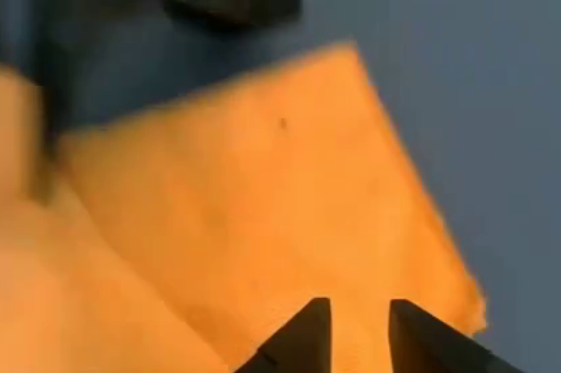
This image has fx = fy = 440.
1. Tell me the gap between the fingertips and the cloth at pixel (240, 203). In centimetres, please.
10.3 centimetres
